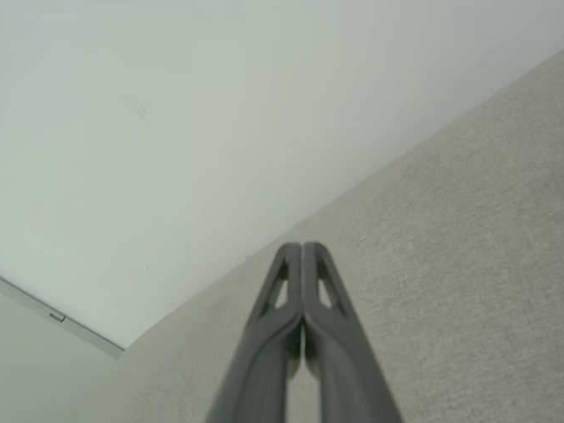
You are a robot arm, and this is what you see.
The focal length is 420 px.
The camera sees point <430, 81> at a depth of 23.8 inches.
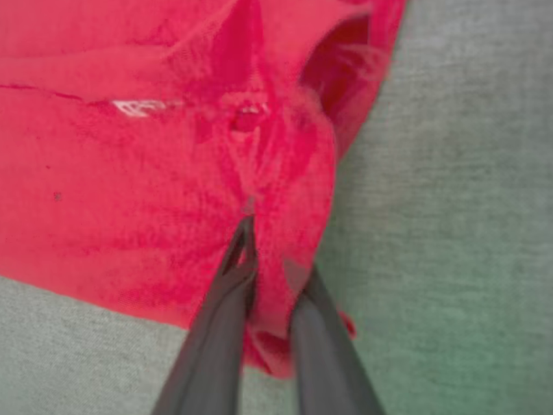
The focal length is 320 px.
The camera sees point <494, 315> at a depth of 3.3 inches.
